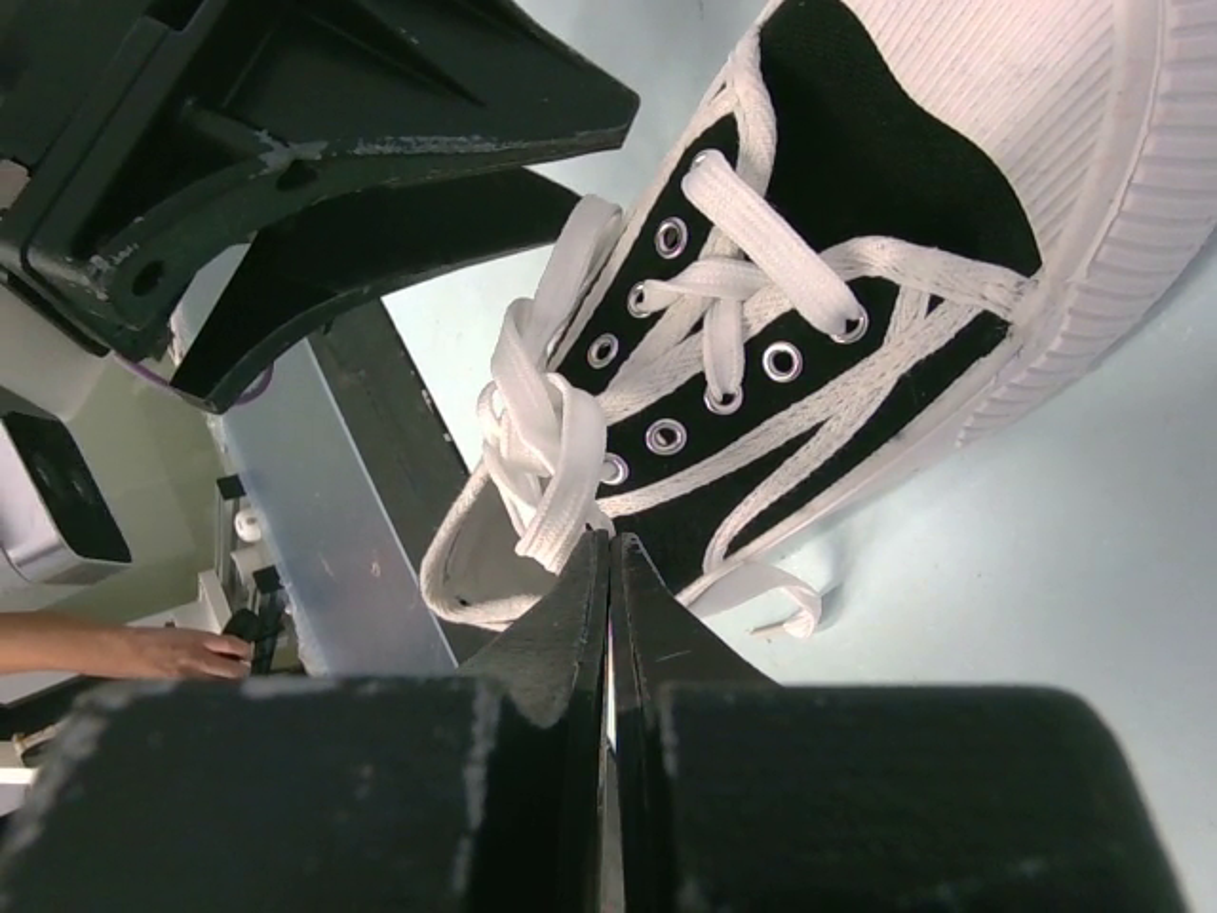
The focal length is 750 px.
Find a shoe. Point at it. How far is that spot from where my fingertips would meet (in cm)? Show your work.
Where the fingertips would meet: pixel (610, 544), depth ≈ 14.9 cm
Shoe: pixel (919, 204), depth ≈ 13.5 cm
Ahead = object depth - fingertip depth = 13.5 - 14.9 = -1.4 cm
Right of the fingertips ≈ 5.6 cm
Down from the fingertips ≈ -6.4 cm
Straight-line distance = √(ahead² + right² + down²) = √((-1.4)² + 5.6² + (-6.4)²) = 8.6 cm
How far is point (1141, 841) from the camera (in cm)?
3.0
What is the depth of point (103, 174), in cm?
12.2
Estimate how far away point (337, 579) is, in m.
0.640
